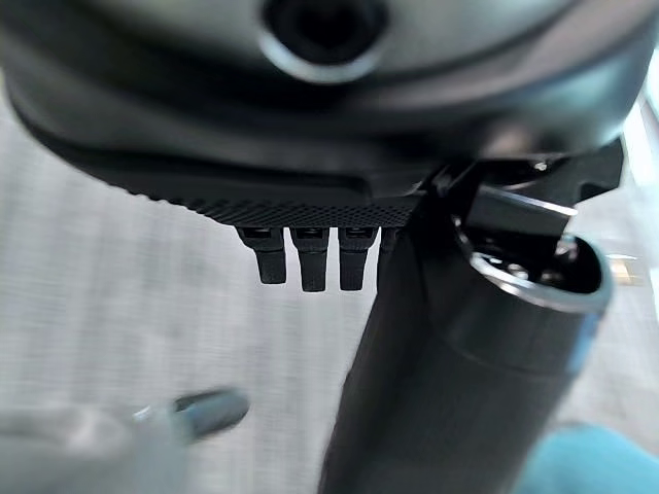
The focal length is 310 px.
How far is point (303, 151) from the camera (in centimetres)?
5.5

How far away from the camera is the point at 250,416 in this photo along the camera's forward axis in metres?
0.53

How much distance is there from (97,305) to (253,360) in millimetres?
267

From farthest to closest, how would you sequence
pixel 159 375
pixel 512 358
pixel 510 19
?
pixel 159 375, pixel 512 358, pixel 510 19

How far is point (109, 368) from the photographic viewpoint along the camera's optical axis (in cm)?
48.7

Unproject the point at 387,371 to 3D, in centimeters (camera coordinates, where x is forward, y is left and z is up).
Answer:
(7.7, -1.1, -2.8)

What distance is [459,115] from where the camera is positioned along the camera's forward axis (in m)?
0.05

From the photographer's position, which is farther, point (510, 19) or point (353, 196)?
point (353, 196)

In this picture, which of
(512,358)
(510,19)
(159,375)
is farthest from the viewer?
(159,375)

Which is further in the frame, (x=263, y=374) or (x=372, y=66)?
(x=263, y=374)

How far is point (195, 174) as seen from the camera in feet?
0.20

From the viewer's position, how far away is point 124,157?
59 millimetres

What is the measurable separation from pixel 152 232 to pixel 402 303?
0.61m

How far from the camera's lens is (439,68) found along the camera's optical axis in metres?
0.04

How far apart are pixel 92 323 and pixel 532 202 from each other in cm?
63.0

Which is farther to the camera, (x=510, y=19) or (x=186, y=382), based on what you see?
(x=186, y=382)

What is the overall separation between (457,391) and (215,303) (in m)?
0.56

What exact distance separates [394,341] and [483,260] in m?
0.03

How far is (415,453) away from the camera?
3.11 inches

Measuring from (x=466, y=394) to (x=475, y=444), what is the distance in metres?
0.02

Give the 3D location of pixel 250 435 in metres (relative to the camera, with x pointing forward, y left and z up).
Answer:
(0.518, 0.155, -0.293)

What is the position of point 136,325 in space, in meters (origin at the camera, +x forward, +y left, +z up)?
(0.515, 0.342, -0.110)

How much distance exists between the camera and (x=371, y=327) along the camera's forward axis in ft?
0.28
